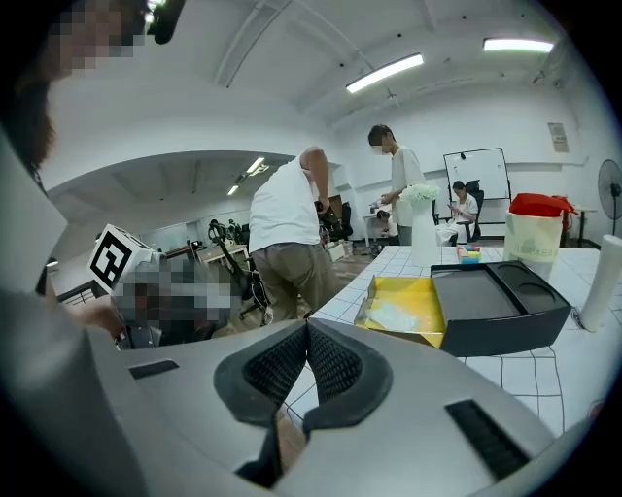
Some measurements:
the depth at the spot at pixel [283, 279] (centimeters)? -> 71.5
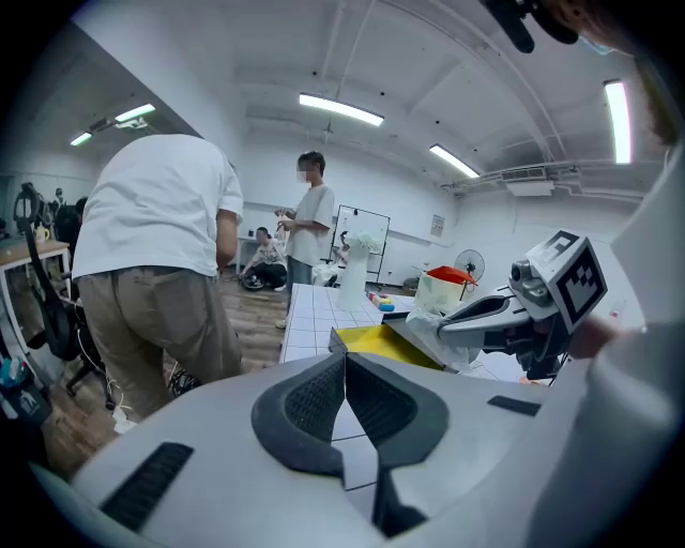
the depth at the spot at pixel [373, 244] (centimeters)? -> 53.5
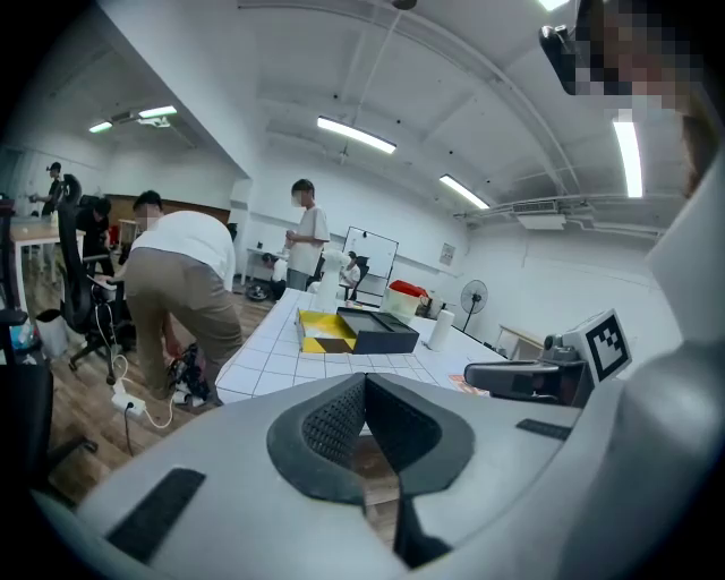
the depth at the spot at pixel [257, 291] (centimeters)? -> 259.1
